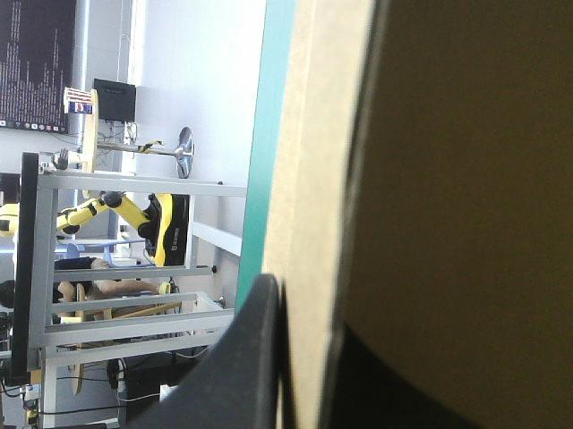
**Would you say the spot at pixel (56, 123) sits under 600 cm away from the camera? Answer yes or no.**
Yes

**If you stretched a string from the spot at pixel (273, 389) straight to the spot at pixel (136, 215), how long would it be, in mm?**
~3055 mm

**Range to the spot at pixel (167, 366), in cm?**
~252.0 cm

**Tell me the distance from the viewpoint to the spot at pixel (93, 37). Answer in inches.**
~161.9 in

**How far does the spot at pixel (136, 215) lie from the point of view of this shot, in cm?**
~296.5 cm

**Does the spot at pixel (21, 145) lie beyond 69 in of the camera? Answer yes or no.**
Yes

